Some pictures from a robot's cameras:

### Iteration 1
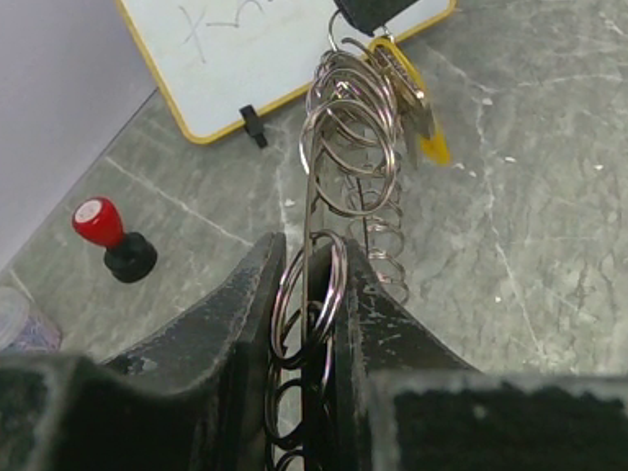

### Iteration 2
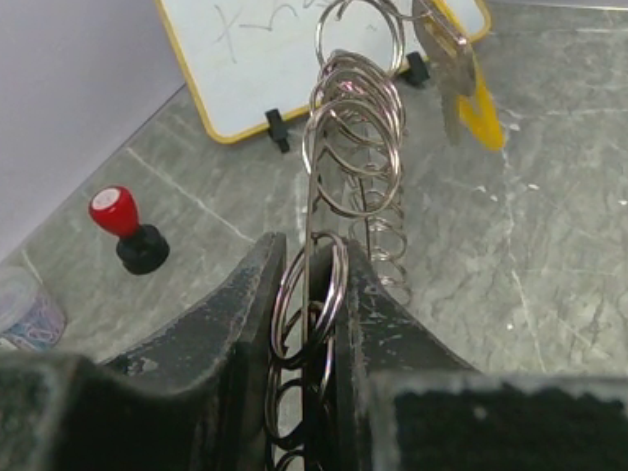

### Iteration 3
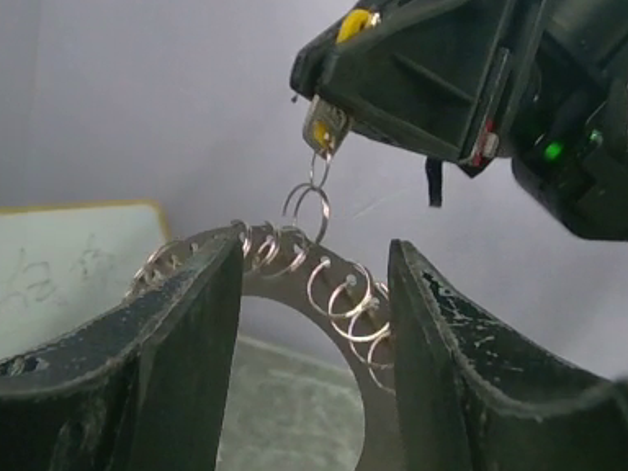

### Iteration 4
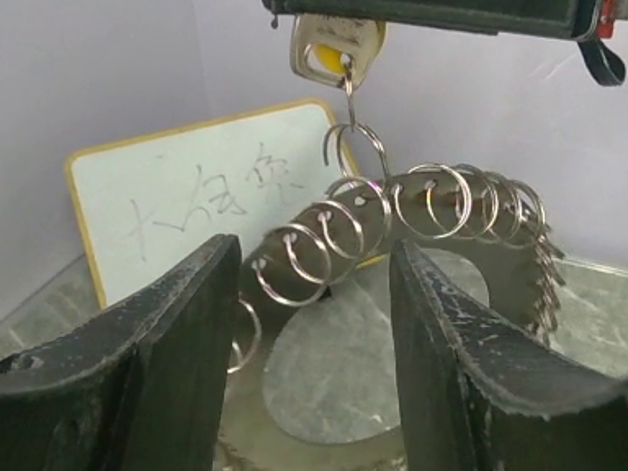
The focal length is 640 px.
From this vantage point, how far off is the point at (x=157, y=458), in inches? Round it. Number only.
4
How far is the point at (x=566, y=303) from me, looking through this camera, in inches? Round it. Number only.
26
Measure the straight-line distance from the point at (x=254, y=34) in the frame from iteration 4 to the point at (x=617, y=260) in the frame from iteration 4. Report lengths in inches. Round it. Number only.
21
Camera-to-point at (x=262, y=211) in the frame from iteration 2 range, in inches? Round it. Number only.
22
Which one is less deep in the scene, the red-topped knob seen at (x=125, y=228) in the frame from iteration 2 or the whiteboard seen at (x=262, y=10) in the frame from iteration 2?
red-topped knob
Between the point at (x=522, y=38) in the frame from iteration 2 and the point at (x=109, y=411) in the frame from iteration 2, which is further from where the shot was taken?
point at (x=522, y=38) in the frame from iteration 2
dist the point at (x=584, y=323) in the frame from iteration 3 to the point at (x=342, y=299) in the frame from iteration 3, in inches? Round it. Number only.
26
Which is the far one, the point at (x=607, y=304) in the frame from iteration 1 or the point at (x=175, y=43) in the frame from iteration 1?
point at (x=175, y=43) in the frame from iteration 1
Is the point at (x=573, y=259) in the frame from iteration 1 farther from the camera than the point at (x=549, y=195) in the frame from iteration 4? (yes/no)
no
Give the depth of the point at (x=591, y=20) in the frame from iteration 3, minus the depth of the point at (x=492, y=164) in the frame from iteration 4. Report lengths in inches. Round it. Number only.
-17
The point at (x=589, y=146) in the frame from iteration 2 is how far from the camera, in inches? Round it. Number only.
20
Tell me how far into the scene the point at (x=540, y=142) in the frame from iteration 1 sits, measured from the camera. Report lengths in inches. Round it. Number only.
20
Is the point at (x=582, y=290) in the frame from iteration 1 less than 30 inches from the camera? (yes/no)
yes
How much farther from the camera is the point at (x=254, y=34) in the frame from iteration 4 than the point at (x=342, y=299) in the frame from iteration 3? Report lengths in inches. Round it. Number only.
22
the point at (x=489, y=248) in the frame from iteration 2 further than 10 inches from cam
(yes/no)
yes
